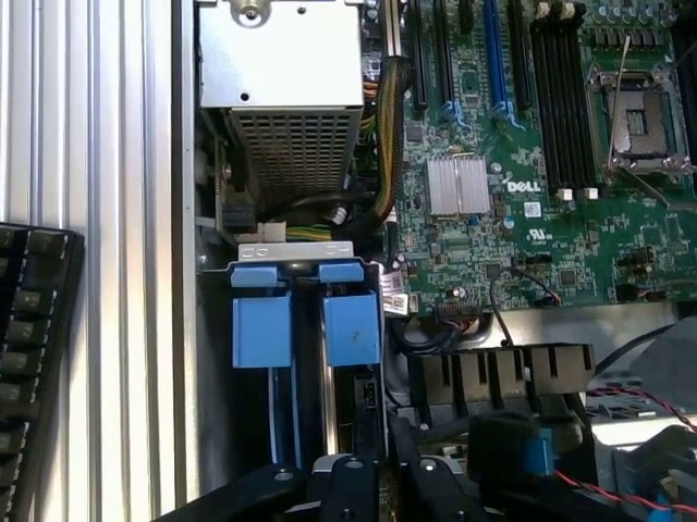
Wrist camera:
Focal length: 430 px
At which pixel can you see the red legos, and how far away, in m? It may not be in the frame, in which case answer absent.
absent
What is the depth value of the black keyboard? It may not be in the frame, in which case answer absent.
0.269 m
